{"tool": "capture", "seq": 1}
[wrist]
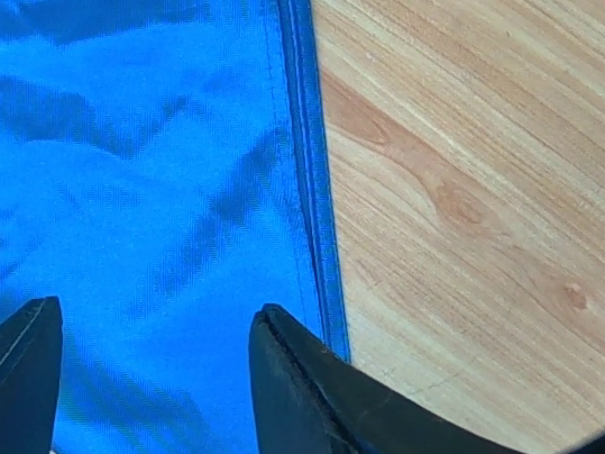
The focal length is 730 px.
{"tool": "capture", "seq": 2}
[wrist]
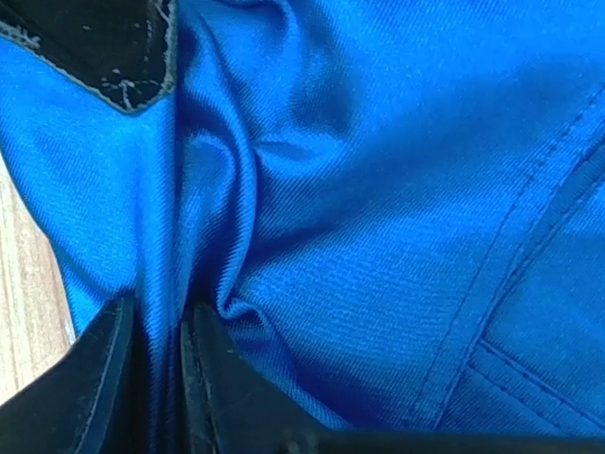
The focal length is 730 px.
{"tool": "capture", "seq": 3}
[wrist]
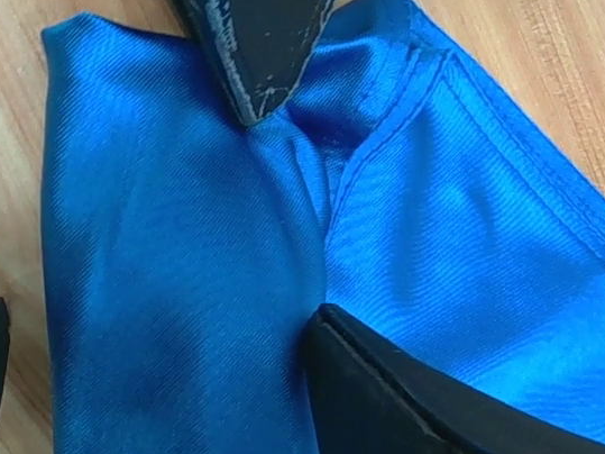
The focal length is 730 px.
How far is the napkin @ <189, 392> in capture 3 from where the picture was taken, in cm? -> 14.9 centimeters.
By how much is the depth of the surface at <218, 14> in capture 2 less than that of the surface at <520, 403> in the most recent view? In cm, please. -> 6.8 centimeters.
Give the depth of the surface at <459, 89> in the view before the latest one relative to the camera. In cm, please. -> 14.9 centimeters.
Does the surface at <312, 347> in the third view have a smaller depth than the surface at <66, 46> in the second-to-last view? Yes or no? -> No.
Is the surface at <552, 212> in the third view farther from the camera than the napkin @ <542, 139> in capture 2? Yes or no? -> Yes.
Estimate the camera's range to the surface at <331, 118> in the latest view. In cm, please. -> 17.0 centimeters.
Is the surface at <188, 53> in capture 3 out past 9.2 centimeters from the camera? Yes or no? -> Yes.
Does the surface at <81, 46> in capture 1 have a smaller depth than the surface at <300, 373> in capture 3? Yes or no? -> No.
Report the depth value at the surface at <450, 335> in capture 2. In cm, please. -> 15.3 centimeters.
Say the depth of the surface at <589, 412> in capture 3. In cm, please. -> 22.8 centimeters.
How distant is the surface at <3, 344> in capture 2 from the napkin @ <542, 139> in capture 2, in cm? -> 12.1 centimeters.
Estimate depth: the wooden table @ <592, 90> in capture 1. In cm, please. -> 27.7 centimeters.
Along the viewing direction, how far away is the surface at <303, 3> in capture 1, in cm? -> 26.0 centimeters.
